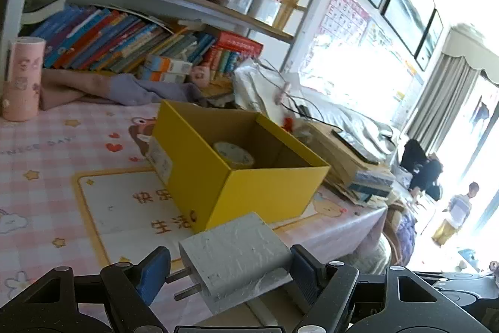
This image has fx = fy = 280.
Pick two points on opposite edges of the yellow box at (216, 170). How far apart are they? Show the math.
True size ≈ 29.8 cm
Endpoints: (150, 161), (319, 184)
Apparent size = √((319 − 150)² + (184 − 161)²) = 171 px
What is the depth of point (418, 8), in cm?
169.4
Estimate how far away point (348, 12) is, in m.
1.373
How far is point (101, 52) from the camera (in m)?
0.672
